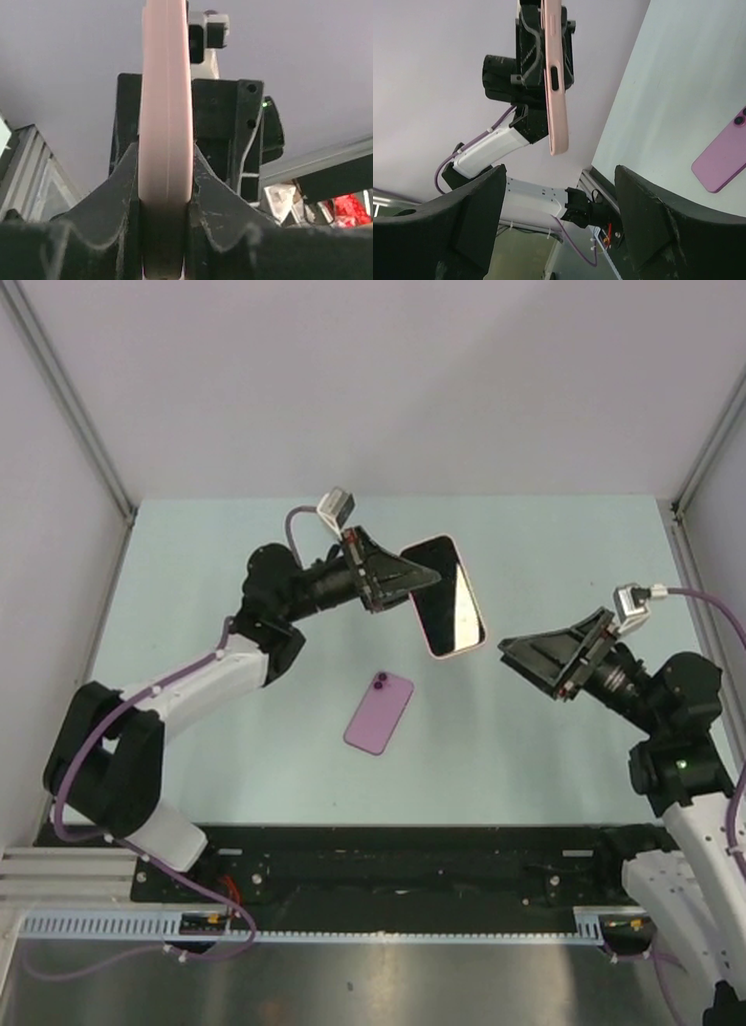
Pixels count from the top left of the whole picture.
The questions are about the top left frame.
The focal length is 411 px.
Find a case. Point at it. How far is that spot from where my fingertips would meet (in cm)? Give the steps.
Where the fingertips would meet: pixel (164, 150), depth: about 14.9 cm
Case: pixel (168, 108), depth: about 10.1 cm
Ahead = object depth - fingertip depth = 10.1 - 14.9 = -4.8 cm
Right of the fingertips: about 0.2 cm
Down from the fingertips: about -1.6 cm
Total distance = sqrt(ahead^2 + right^2 + down^2) = sqrt((-4.8)^2 + 0.2^2 + (-1.6)^2) = 5.1 cm
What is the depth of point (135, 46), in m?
0.74
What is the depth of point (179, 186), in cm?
9.3
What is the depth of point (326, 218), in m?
4.25
